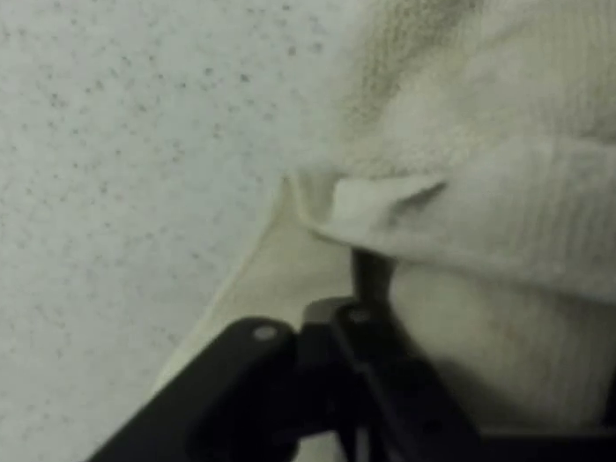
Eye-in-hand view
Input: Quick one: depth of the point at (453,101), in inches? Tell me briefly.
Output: The camera is separated from the point at (453,101) by 5.5 in.
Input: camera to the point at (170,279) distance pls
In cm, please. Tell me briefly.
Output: Along the camera's viewing axis, the point at (170,279) is 19.4 cm out.
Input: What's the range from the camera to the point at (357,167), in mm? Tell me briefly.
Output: The point at (357,167) appears at a camera distance of 156 mm.
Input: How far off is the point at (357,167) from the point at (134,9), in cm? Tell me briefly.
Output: A string stretched from the point at (134,9) to the point at (357,167) would measure 7.4 cm.
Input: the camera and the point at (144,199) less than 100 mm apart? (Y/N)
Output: N
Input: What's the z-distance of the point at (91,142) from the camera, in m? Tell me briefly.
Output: The camera is separated from the point at (91,142) by 0.184 m.
